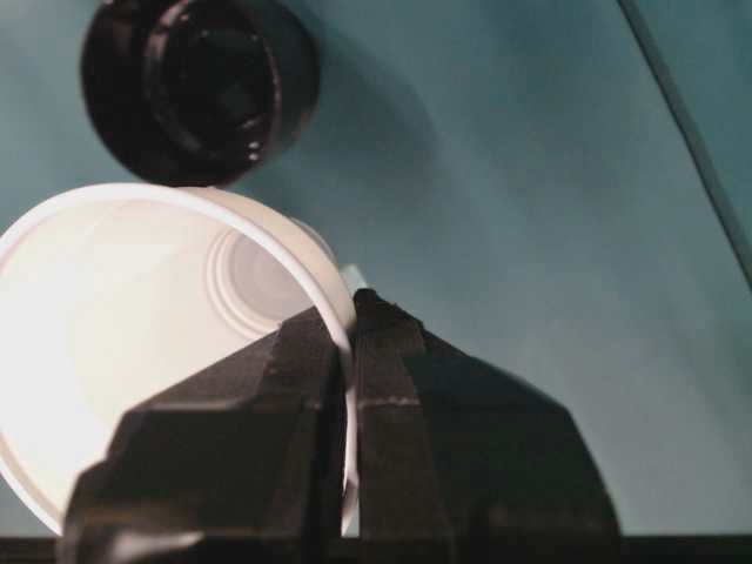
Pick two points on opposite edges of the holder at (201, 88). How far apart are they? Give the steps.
Actual size ≈ 8.9 cm
Opposite edges: (82, 93), (319, 93)
Apparent size = 319 - 82 = 237 px
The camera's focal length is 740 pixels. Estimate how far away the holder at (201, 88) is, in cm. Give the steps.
Distance = focal length × actual size / apparent size = 740 × 8.9 / 237 = 27.8 cm
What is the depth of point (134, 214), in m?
0.137
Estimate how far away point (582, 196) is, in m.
0.306
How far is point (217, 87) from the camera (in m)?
0.304
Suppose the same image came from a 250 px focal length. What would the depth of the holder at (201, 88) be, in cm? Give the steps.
Distance = focal length × actual size / apparent size = 250 × 8.9 / 237 = 9.4 cm
